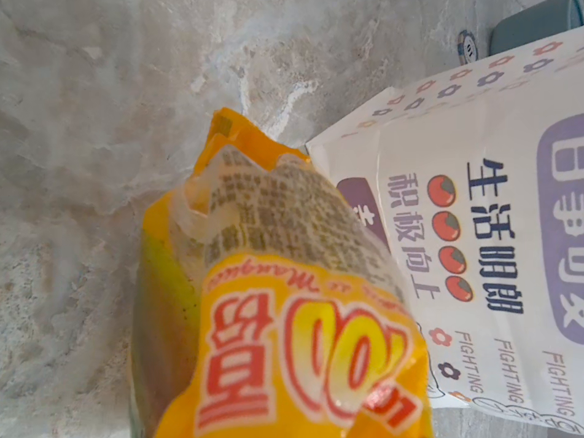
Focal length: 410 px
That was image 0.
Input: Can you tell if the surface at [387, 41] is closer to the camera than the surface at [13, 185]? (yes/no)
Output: No
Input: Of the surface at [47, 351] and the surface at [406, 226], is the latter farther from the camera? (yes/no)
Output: Yes
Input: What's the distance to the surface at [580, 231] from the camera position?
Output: 18.1 centimeters
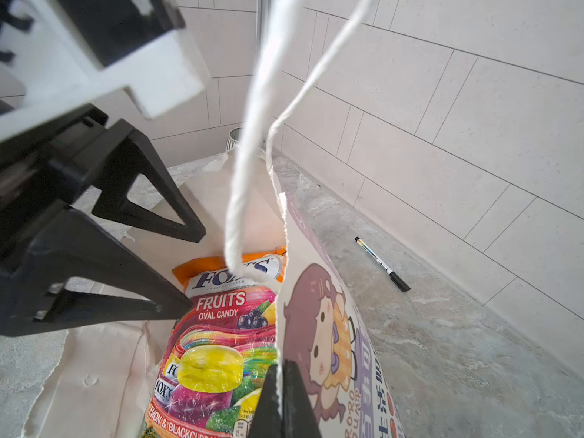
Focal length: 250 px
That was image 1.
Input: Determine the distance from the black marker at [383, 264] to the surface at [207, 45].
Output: 63.8 centimeters
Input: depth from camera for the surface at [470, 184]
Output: 46.0 centimeters
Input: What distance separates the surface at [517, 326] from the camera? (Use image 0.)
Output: 20.9 centimeters
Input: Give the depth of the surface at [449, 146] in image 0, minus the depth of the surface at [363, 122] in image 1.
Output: -36.1 centimeters
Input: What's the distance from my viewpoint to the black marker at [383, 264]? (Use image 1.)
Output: 50.5 centimeters
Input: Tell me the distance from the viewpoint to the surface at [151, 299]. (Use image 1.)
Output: 14.2 centimeters
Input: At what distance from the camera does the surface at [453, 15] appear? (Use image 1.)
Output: 41.1 centimeters
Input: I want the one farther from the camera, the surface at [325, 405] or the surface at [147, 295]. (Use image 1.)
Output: The surface at [147, 295]
